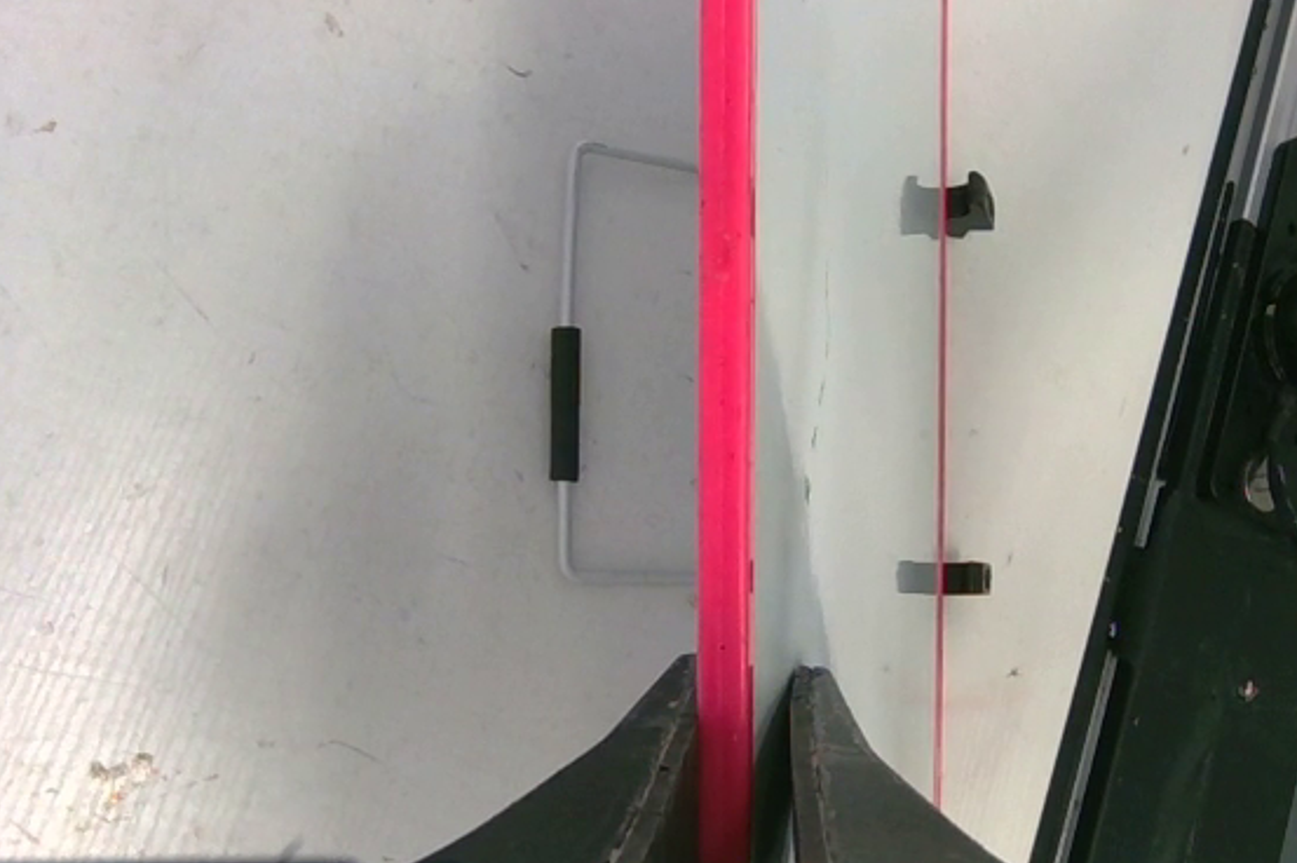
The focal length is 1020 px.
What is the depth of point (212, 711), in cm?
30.5
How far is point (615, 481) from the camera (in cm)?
36.2
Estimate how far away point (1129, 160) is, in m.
0.475
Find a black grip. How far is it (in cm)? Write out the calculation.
Position in the image: (568, 331)
Edge pixels: (565, 327), (565, 479)
Apparent span = 479 − 327 = 152 px
True span ≈ 5.3 cm
Distance = focal length × true span / apparent span = 1020 × 5.3 / 152 = 35.6 cm
